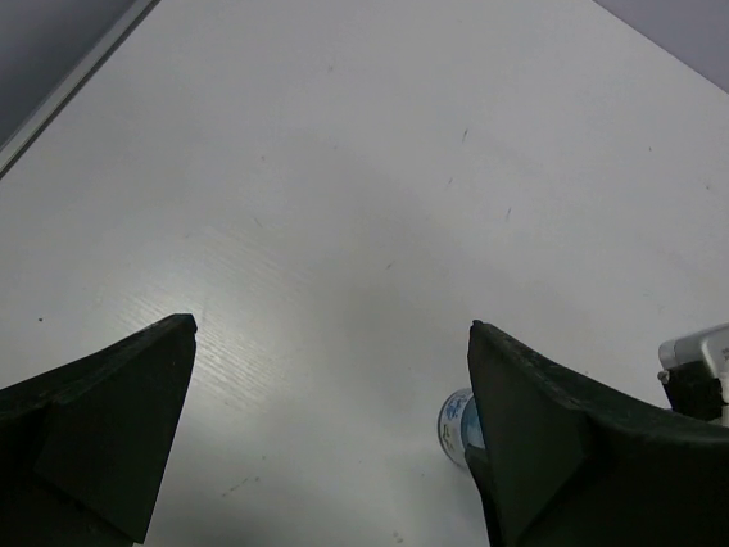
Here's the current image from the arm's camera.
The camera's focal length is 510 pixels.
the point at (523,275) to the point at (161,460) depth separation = 13 in
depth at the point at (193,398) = 14 in
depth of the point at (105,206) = 15 in
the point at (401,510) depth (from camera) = 15 in
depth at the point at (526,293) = 18 in
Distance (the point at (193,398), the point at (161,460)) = 10 in
